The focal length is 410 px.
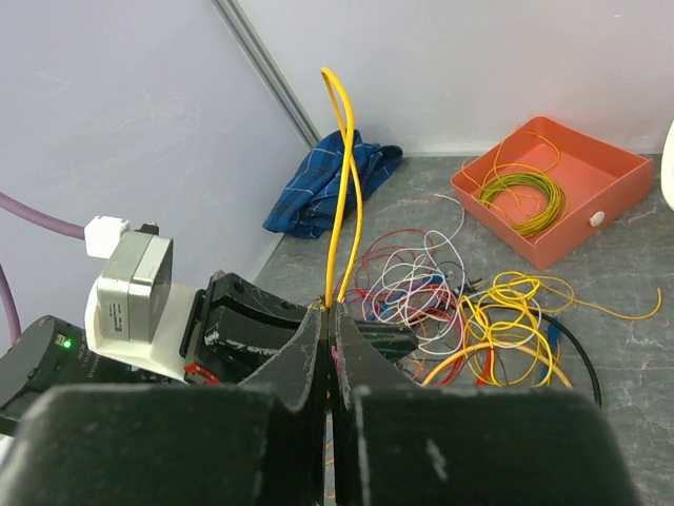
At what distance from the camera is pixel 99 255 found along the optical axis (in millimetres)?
204

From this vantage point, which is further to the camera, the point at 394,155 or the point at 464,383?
the point at 394,155

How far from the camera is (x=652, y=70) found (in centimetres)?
53.7

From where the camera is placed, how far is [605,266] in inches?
20.71

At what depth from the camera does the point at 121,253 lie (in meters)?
0.193

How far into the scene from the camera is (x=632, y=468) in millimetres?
399

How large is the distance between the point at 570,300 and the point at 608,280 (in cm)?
5.2

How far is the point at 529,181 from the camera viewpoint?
65.1cm

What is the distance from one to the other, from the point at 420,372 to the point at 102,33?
0.697 meters

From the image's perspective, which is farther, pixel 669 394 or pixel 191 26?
pixel 191 26

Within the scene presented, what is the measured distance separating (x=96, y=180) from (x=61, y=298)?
0.195m

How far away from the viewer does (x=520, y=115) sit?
68.0cm

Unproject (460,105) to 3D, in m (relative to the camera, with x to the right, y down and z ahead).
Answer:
(0.222, -0.261, 0.723)

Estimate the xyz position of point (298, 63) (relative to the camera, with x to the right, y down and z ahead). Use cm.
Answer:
(-7.3, -38.1, 82.3)

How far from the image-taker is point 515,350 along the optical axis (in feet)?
1.696

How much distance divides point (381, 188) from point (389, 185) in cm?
1.6

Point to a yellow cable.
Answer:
[342, 179]

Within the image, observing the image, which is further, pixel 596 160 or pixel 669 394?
pixel 596 160
